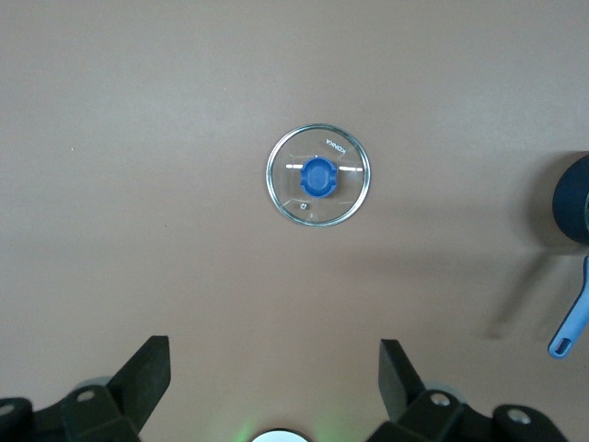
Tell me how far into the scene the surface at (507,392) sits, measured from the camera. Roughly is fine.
655 millimeters

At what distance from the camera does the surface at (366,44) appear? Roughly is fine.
562 millimeters

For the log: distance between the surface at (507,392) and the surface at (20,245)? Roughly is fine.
936 millimeters

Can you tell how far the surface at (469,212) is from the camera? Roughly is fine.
601 millimeters

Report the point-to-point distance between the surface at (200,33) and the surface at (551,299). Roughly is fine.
748 millimeters

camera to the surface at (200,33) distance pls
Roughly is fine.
569 millimeters

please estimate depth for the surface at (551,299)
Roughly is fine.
621 millimeters

